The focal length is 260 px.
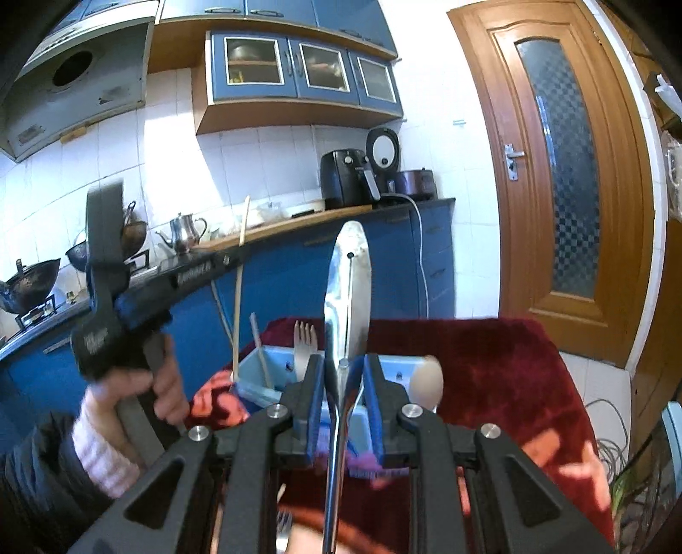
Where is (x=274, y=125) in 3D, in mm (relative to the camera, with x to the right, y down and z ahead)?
(-344, -872, 1097)

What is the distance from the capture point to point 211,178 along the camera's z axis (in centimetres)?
99.0

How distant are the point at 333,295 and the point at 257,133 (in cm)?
130.6

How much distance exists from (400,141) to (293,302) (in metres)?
1.231

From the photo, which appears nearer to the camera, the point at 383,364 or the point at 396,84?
the point at 383,364

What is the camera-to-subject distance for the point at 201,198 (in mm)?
983

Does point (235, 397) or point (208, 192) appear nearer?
point (235, 397)

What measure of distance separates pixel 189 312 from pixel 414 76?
1.637 metres

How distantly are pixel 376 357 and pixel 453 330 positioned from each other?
0.374m

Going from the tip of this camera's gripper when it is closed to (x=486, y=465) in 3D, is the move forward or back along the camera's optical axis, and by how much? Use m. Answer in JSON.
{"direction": "back", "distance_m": 0.076}

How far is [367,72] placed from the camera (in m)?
1.030

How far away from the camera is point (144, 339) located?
13.2cm

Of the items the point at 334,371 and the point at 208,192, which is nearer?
the point at 334,371

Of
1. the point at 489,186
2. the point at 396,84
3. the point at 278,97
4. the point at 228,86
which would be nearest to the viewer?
the point at 228,86

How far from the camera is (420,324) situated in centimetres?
48.6

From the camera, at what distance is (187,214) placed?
882 millimetres

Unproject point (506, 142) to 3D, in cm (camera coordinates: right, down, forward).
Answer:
(78.6, -73.1, 90.2)

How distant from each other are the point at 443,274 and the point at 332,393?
1.375m

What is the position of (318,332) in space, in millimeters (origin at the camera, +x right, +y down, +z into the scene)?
(-48, 75, 536)

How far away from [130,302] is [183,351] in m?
0.601

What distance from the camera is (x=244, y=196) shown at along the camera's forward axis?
111.0 cm

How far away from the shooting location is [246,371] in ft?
0.851

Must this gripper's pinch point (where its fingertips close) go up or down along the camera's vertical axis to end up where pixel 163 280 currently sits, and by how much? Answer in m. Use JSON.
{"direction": "up", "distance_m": 0.045}

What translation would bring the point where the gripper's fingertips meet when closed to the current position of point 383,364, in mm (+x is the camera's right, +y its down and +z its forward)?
(37, 26, 102)

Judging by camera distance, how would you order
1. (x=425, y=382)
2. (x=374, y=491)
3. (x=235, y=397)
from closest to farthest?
(x=425, y=382) < (x=374, y=491) < (x=235, y=397)

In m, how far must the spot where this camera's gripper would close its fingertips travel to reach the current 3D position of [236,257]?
0.150

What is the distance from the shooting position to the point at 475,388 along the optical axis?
0.299 metres
